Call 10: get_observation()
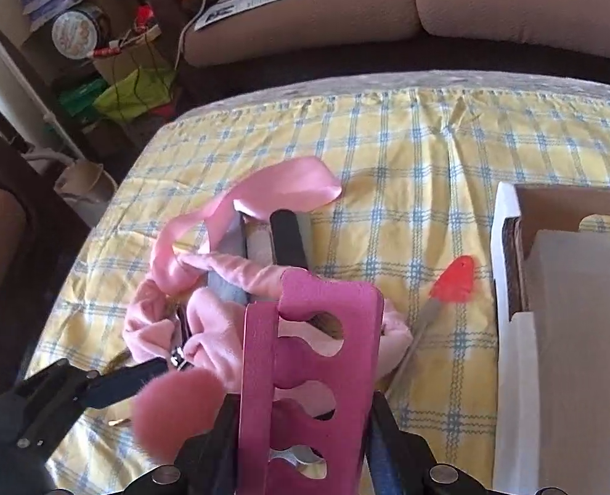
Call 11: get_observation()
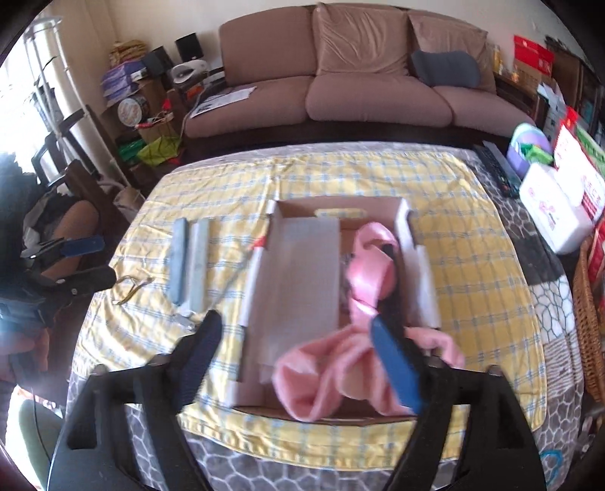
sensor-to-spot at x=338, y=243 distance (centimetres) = 26.8
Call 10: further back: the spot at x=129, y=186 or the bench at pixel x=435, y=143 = spot at x=129, y=186
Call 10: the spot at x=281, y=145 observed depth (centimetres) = 36.3
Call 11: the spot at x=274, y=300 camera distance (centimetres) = 23.6
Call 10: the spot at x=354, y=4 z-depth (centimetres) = 74.4
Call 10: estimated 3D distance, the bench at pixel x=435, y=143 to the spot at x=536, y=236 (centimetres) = 14.5
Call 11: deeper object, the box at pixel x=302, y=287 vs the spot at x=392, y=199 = spot at x=392, y=199
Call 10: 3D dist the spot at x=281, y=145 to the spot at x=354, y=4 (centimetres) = 62.0
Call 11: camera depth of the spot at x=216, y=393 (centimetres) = 21.9
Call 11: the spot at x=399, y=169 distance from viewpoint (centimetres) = 39.9
